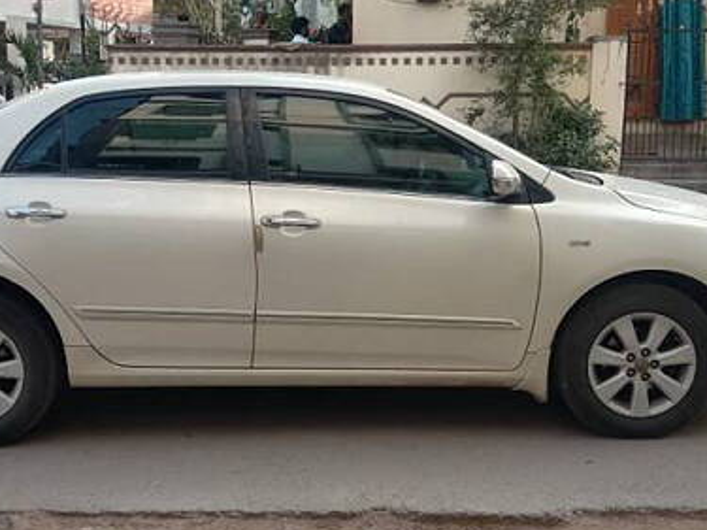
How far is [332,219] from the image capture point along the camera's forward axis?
4.89 metres

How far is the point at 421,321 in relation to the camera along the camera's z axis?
4.98 metres

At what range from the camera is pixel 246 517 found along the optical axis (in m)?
4.30

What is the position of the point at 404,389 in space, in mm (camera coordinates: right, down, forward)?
(264, 650, 5911)

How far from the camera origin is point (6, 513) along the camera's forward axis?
4.29 metres

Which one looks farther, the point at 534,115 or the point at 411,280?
the point at 534,115

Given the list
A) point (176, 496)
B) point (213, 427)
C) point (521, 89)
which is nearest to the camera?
point (176, 496)

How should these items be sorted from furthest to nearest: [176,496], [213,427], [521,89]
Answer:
[521,89]
[213,427]
[176,496]

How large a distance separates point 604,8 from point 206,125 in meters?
9.90

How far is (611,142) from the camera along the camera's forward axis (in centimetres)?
1319

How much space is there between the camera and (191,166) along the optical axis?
4.99 meters

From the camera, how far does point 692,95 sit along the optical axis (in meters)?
14.7

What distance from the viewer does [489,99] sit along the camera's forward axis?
1323 centimetres

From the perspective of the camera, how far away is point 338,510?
434 cm

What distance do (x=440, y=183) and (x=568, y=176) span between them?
66 cm

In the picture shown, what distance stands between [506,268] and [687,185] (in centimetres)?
894

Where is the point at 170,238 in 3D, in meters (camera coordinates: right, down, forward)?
(-0.79, -0.11, 4.84)

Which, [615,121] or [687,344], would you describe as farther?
[615,121]

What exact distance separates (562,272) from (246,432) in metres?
1.62

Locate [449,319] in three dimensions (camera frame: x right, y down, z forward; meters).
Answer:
(0.42, 0.24, 4.98)

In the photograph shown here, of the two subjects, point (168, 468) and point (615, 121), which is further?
point (615, 121)

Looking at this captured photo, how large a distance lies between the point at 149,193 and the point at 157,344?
0.67 meters

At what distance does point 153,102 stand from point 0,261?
98cm
